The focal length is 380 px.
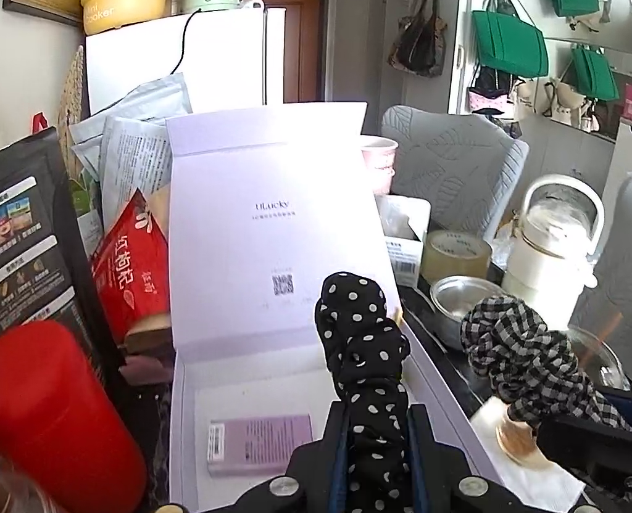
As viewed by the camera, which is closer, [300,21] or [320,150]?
[320,150]

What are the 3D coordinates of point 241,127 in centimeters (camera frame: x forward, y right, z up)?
(40.9, -8.8, 14.7)

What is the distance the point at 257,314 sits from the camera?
1.147 ft

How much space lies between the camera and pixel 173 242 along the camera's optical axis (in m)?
0.371

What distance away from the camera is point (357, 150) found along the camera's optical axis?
44.5 cm

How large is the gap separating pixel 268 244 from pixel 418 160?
0.572 metres

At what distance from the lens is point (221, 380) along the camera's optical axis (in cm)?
35.5

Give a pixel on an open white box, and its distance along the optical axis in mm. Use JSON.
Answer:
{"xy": [252, 386], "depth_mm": 357}

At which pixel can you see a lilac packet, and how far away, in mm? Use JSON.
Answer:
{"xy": [258, 440], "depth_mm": 283}

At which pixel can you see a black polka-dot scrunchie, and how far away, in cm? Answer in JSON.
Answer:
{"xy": [367, 380], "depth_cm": 11.2}

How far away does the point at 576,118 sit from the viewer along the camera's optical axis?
194.7cm

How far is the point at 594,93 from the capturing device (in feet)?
5.705

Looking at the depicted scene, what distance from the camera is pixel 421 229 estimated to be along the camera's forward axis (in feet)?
1.610

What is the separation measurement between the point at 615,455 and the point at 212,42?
1.016m

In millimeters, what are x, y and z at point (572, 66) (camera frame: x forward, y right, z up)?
(1790, 1535, 1303)

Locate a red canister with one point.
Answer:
(48, 422)

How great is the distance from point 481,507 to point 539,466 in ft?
0.893

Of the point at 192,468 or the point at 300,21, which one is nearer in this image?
the point at 192,468

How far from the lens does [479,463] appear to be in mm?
223

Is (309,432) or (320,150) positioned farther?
(320,150)

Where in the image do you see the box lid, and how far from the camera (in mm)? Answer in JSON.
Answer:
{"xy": [270, 230], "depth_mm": 386}

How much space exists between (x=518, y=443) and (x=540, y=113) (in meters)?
2.365
